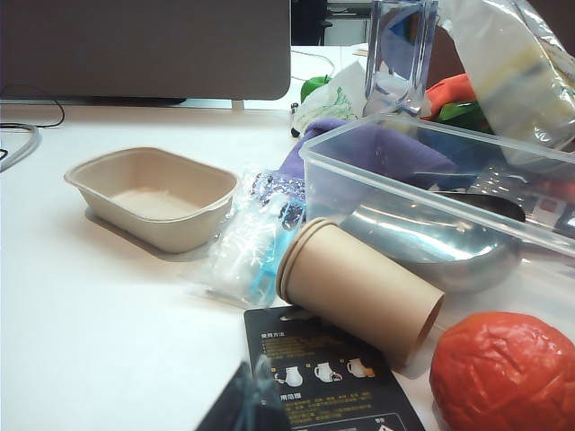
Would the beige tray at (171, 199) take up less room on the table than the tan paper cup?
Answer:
No
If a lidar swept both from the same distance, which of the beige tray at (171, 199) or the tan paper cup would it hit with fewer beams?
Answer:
The tan paper cup
